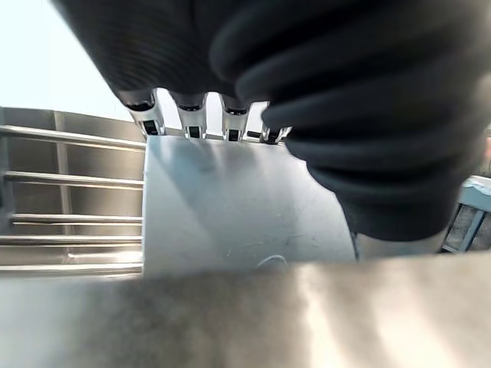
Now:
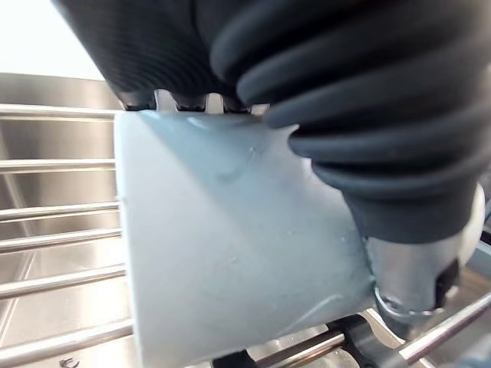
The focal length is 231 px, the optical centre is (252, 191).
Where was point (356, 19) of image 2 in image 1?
on the gripper
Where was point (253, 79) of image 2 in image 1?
on the gripper
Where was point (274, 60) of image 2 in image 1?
on the gripper
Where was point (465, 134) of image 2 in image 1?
on the gripper
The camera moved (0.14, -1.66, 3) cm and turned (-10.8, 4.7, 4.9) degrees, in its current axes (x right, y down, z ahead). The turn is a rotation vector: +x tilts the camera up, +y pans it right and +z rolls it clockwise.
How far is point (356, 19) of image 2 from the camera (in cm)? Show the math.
Same point in image 1: it moves with the camera, so can't triangulate
Depth: about 4.1 cm
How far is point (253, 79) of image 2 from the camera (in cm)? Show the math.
Same point in image 1: it moves with the camera, so can't triangulate
Depth: about 5.4 cm
